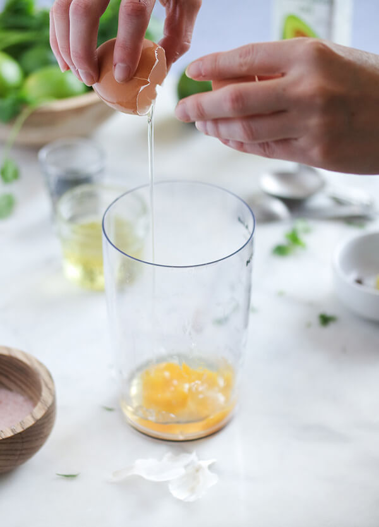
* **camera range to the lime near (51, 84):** 29.8 in
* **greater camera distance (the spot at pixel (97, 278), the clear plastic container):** The spot at pixel (97, 278)
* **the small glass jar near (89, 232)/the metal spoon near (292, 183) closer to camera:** The small glass jar
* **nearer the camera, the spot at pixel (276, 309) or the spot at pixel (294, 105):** The spot at pixel (294, 105)
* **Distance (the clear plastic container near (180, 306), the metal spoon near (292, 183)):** 10.6 in
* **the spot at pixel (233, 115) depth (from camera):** 18.2 in
